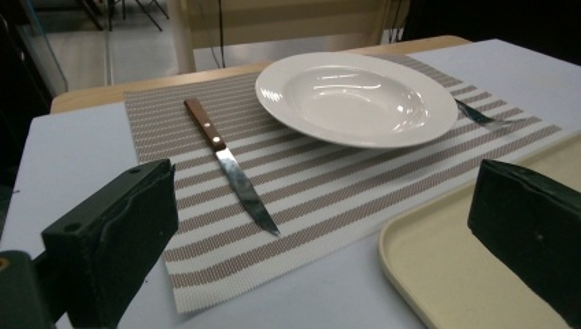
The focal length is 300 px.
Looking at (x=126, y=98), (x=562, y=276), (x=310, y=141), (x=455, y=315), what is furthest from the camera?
(x=126, y=98)

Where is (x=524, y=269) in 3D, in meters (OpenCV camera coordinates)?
(0.059, 0.027, 0.075)

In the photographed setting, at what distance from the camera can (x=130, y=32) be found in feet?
8.660

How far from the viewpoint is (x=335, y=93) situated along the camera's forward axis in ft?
1.221

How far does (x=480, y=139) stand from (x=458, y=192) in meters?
0.121

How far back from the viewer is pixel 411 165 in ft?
0.932

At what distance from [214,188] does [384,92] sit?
9.63 inches

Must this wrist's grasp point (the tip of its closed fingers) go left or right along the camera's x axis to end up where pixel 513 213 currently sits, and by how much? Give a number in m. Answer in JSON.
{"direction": "right", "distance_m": 0.048}

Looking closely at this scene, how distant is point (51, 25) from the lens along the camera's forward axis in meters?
2.666

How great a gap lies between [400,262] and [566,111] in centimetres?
37.0

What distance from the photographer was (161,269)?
18.9 centimetres

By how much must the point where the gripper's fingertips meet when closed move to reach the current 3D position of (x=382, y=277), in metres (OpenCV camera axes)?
(0.051, 0.072, 0.082)

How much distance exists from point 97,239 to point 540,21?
1393 mm

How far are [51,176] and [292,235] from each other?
0.684 ft

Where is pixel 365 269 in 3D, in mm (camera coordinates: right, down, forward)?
(50, 70, 198)

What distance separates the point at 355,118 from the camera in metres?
0.335

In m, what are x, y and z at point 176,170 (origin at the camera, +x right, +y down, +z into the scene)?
(-0.100, 0.005, 0.261)

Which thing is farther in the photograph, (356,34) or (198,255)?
(356,34)

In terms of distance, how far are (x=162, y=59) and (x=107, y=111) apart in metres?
2.129

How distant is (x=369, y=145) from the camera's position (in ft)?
0.803

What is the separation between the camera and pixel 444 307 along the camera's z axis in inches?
7.05

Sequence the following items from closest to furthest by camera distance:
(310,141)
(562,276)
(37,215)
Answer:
(562,276), (37,215), (310,141)

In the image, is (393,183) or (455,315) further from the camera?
(393,183)

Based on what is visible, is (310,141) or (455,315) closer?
(455,315)

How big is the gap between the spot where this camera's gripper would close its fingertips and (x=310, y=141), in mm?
195

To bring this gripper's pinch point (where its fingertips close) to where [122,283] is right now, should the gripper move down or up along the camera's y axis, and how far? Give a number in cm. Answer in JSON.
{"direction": "down", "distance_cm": 2.4}

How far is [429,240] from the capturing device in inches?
8.45
